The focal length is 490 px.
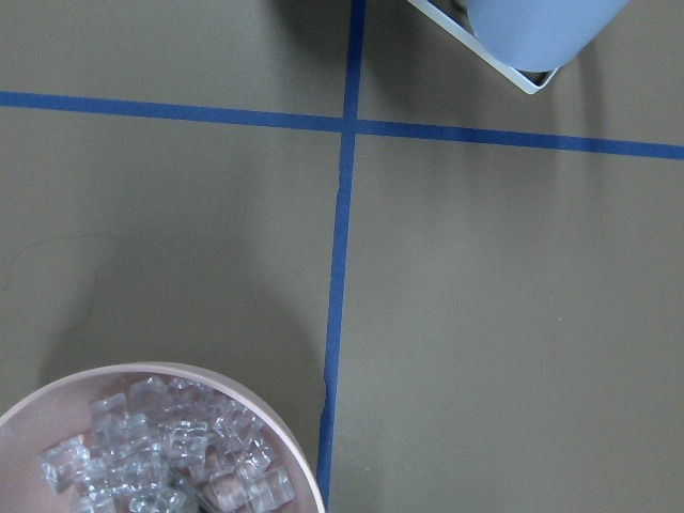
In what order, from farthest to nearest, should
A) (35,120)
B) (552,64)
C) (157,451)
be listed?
(35,120) → (157,451) → (552,64)

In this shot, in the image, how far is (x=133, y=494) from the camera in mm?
310

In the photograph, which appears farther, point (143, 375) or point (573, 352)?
point (573, 352)

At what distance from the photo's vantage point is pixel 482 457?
360 mm

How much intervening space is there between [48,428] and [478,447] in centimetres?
28.5

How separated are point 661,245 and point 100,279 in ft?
1.319

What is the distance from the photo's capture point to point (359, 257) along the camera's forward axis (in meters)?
0.352

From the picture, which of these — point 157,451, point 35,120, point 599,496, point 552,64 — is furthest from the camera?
point 599,496

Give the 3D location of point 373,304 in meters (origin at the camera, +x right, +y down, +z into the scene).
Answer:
(0.022, 0.035, 0.354)

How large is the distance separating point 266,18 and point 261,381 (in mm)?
254

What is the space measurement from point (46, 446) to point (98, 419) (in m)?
0.033

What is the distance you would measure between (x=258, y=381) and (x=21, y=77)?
266 mm

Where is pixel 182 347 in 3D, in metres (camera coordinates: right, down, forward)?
(-0.114, 0.066, 0.349)

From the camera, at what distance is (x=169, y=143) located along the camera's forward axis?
1.129 ft

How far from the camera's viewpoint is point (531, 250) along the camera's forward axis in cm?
35.6

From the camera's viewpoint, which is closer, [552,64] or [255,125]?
[552,64]

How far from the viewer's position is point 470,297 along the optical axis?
1.168 ft

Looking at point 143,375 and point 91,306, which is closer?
point 143,375

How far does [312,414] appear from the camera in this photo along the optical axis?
0.354 m

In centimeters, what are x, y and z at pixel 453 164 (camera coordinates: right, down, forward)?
(7.9, -6.5, 35.2)

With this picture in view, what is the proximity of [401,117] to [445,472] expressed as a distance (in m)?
0.259

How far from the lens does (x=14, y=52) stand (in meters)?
0.338

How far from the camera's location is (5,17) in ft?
1.106
